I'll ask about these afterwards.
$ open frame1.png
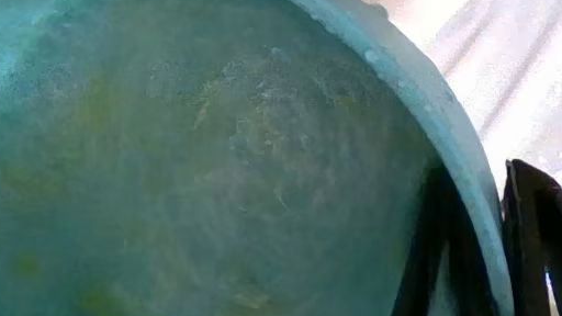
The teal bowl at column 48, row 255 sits 6.5 inches from the camera.
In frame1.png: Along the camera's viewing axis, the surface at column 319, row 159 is 6.2 inches out.
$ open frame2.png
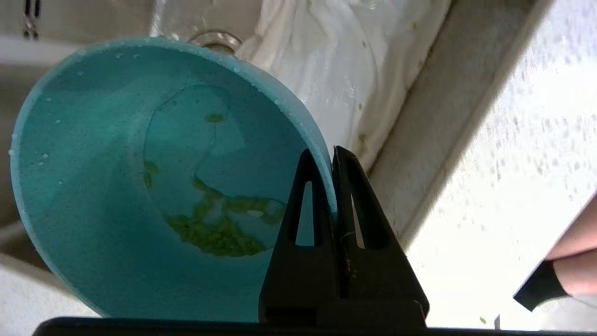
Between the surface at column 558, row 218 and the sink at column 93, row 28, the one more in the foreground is the surface at column 558, row 218.
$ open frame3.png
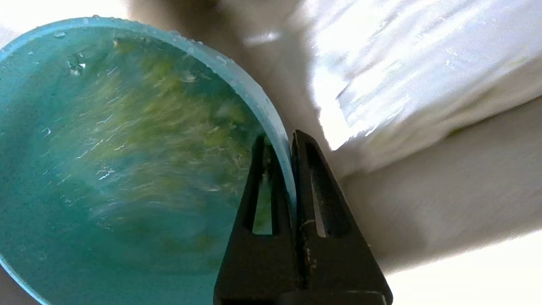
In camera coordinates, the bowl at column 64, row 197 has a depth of 5.9 inches.
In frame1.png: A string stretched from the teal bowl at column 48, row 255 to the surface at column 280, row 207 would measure 2.0 inches.
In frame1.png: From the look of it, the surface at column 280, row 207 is 6.4 inches from the camera.
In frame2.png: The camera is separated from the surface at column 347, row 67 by 16.5 inches.
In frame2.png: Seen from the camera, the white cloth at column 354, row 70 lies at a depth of 16.4 inches.
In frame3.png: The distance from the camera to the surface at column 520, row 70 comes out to 15.8 inches.
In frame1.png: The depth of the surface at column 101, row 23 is 6.0 inches.
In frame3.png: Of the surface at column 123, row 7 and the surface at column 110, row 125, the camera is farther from the surface at column 123, row 7.
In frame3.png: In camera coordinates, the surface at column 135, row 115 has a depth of 5.8 inches.
